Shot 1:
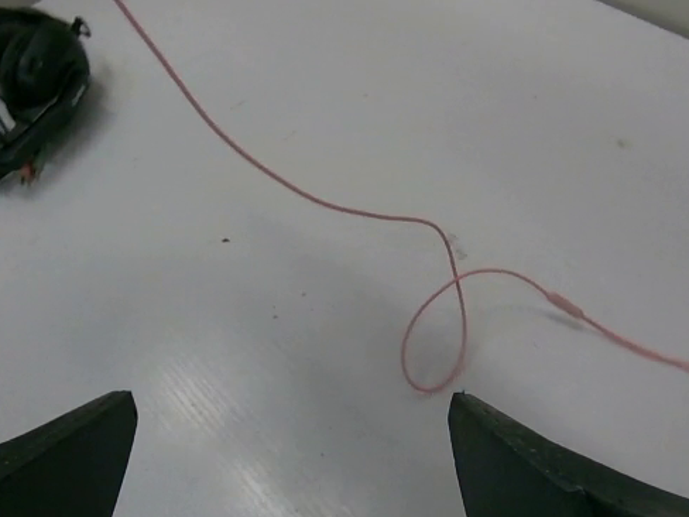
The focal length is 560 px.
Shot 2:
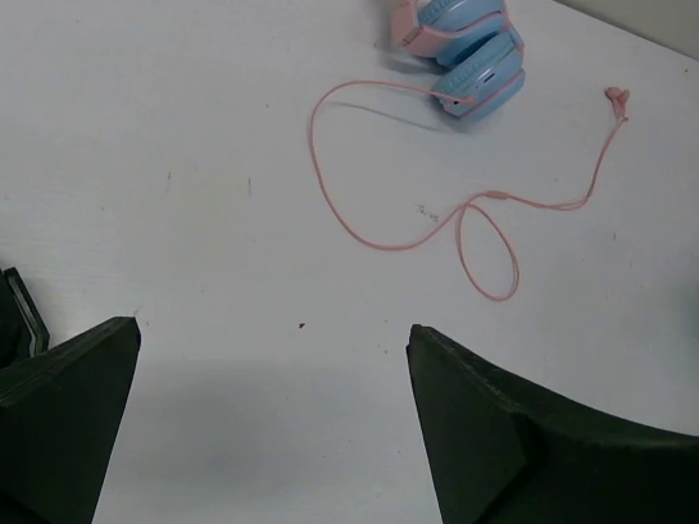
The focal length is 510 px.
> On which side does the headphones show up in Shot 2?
right
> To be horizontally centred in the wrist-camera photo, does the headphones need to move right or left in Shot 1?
right
